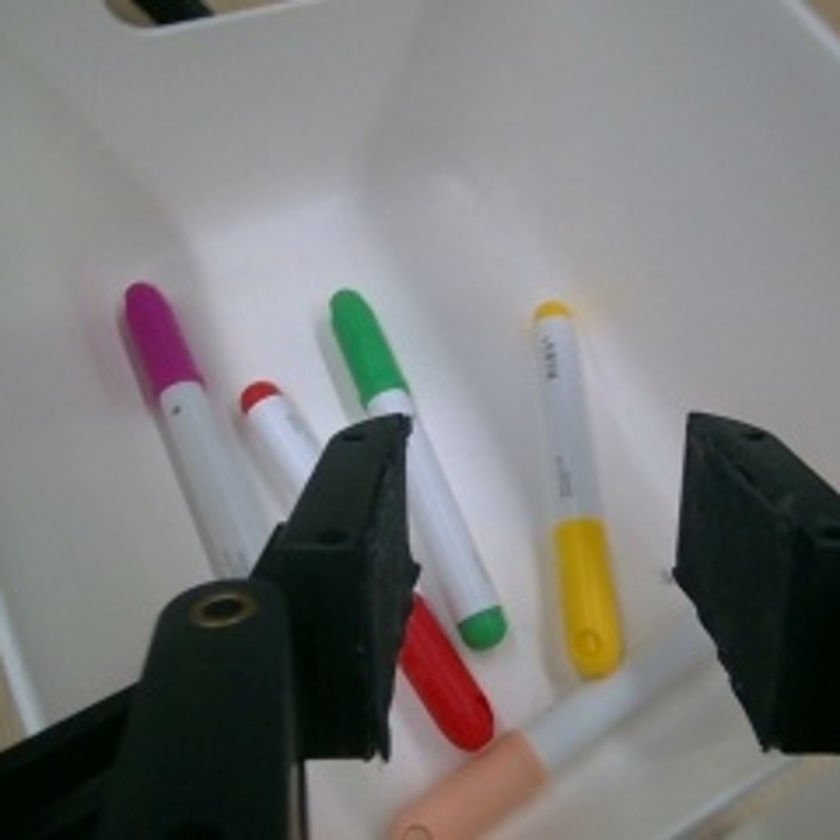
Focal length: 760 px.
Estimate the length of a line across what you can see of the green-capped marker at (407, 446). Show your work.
True size ≈ 13.3 cm
Edge pixels: (343, 293), (490, 645)
Size in the image = √((490 - 343)² + (645 - 293)²) = 381 px
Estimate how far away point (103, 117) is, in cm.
23.6
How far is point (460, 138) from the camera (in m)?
0.30
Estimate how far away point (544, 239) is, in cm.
29.8
